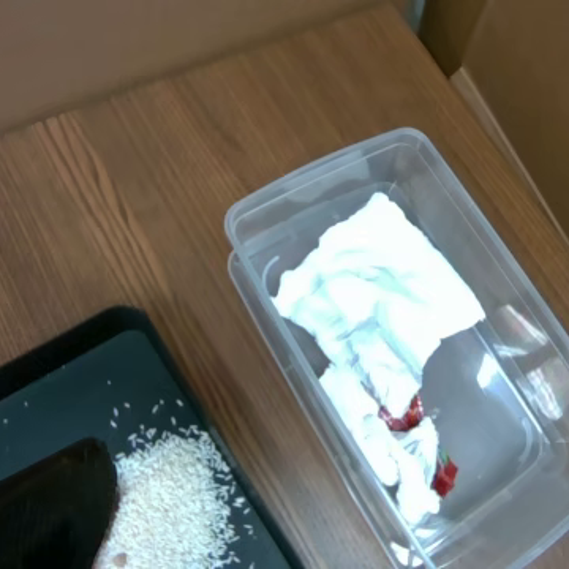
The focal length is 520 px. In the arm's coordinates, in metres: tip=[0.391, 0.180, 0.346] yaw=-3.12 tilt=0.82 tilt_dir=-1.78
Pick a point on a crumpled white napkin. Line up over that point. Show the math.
Crumpled white napkin: at (376, 285)
Where the gripper would land: (259, 464)
Error right in the picture ≈ 0.088 m
Error up in the picture ≈ 0.149 m
Picture right, in the arm's axes = (cos(yaw), sin(yaw)) = (cos(-3.12), sin(-3.12)) = (-1.000, -0.022)
Picture up, in the arm's axes = (-sin(yaw), cos(yaw)) = (0.022, -1.000)
Move = error right · picture right + error up · picture up = 0.088 · (-1.000, -0.022) + 0.149 · (0.022, -1.000) = (-0.085, -0.151) m
Goal = tip + move = (0.391, 0.180) + (-0.085, -0.151) = (0.306, 0.029) m
Length of the move = √((-0.085)² + (-0.151)²) = 0.173 m
Already lined up (within 0.02 m)? 0.173 ≥ 0.02, so no
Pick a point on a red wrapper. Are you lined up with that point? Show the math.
Red wrapper: at (406, 419)
Where the gripper would land: (259, 464)
Error right in the picture ≈ 0.112 m
Error up in the picture ≈ 0.036 m
Picture right, in the arm's axes = (cos(yaw), sin(yaw)) = (cos(-3.12), sin(-3.12)) = (-1.000, -0.022)
Picture up, in the arm's axes = (-sin(yaw), cos(yaw)) = (0.022, -1.000)
Move = error right · picture right + error up · picture up = 0.112 · (-1.000, -0.022) + 0.036 · (0.022, -1.000) = (-0.111, -0.038) m
Goal = tip + move = (0.391, 0.180) + (-0.111, -0.038) = (0.280, 0.142) m
Length of the move = √((-0.111)² + (-0.038)²) = 0.117 m
Lined up (within 0.02 m)? 0.117 ≥ 0.02, so no
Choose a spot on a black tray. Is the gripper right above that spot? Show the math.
Black tray: at (29, 413)
Where the gripper would land: (259, 464)
Error right in the picture ≈ -0.177 m
Error up in the picture ≈ 0.036 m
Picture right, in the arm's axes = (cos(yaw), sin(yaw)) = (cos(-3.12), sin(-3.12)) = (-1.000, -0.022)
Picture up, in the arm's axes = (-sin(yaw), cos(yaw)) = (0.022, -1.000)
Move = error right · picture right + error up · picture up = -0.177 · (-1.000, -0.022) + 0.036 · (0.022, -1.000) = (0.178, -0.032) m
Goal = tip + move = (0.391, 0.180) + (0.178, -0.032) = (0.569, 0.148) m
Length of the move = √(0.178² + (-0.032)²) = 0.181 m
Lined up (within 0.02 m)? 0.181 ≥ 0.02, so no
